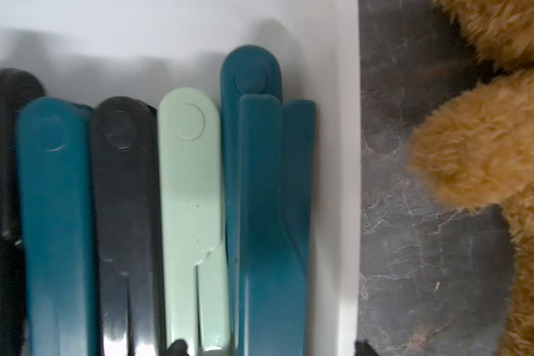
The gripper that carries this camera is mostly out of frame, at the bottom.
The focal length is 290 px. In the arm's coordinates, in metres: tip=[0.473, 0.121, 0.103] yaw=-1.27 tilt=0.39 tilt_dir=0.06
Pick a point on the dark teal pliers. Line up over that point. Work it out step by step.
Dark teal pliers: pixel (270, 245)
Spot straight below the gripper: (270, 308)
Gap right in the picture ≈ 0.000 m
Gap up in the picture ≈ 0.027 m
Picture right, in the arm's axes = (cos(yaw), sin(yaw)) = (cos(-1.27), sin(-1.27)) = (0.296, -0.955)
Picture up, in the arm's axes = (-sin(yaw), cos(yaw)) = (0.955, 0.296)
Move = gap right * picture right + gap up * picture up = 0.000 * (0.296, -0.955) + 0.027 * (0.955, 0.296) = (0.026, 0.008) m
New position = tip + move = (0.473, 0.121) + (0.026, 0.008) = (0.499, 0.129) m
Distance to move = sqrt(0.026^2 + 0.008^2) = 0.027 m
Already lined up (within 0.02 m)? 0.027 >= 0.02, so no
